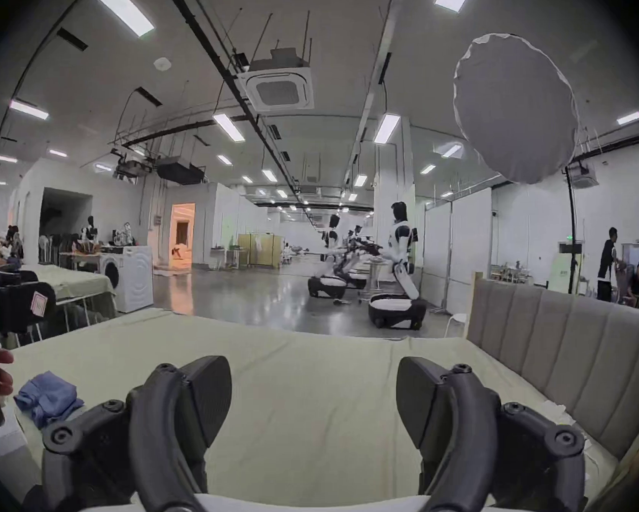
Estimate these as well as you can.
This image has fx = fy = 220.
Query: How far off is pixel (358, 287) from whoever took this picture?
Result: ~4.85 m
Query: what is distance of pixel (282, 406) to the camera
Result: ~0.50 m
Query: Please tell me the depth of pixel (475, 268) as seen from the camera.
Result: ~2.33 m
